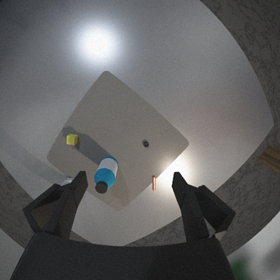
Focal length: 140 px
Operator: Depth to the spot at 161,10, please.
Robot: ~315 mm.
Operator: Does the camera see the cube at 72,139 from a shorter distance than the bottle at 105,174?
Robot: No.
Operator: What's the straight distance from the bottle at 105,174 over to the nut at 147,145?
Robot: ~161 mm.
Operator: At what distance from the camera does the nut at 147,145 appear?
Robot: ~431 mm.
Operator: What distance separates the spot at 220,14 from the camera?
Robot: ~937 mm.
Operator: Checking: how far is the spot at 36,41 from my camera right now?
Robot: ~307 mm.
